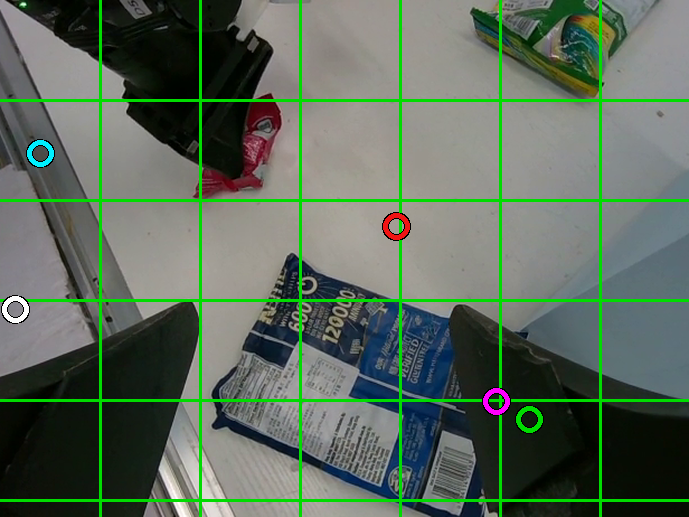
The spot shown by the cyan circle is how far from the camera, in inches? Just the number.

17.3

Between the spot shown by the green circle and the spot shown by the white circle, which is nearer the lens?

spot shown by the green circle

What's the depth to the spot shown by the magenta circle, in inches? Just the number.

4.2

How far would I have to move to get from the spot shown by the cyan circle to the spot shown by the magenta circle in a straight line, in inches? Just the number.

19.7

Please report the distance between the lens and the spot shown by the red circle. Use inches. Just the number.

14.8

